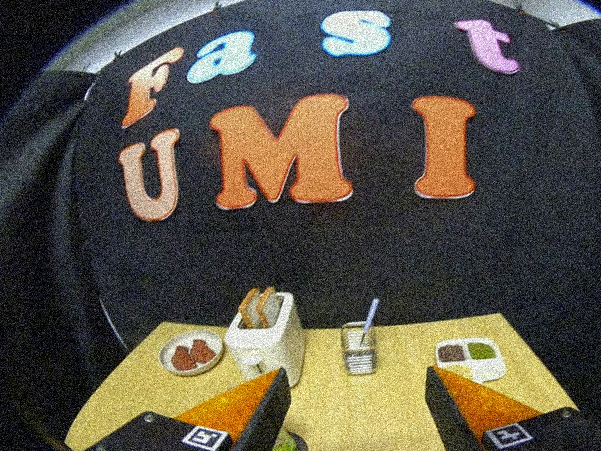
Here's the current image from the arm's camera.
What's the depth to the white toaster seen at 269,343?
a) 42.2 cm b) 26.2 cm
a) 42.2 cm
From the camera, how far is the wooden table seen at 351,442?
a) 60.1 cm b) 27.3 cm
b) 27.3 cm
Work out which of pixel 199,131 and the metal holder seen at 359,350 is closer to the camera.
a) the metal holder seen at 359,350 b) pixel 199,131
a) the metal holder seen at 359,350
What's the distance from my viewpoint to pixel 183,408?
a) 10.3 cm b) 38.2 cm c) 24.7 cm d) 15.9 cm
b) 38.2 cm
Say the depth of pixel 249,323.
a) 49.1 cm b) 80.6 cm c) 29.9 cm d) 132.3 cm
a) 49.1 cm
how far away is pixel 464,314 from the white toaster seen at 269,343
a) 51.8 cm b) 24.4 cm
a) 51.8 cm
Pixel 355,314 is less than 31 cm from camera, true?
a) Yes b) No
b) No
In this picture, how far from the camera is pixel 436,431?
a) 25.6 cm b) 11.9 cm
a) 25.6 cm
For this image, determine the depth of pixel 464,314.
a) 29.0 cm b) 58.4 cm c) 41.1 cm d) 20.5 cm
b) 58.4 cm
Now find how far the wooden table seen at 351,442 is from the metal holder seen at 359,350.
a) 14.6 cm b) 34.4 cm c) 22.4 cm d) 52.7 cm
c) 22.4 cm
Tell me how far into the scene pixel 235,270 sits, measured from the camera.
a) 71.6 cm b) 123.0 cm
a) 71.6 cm
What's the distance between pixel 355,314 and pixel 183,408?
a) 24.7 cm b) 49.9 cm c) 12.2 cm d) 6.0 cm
b) 49.9 cm
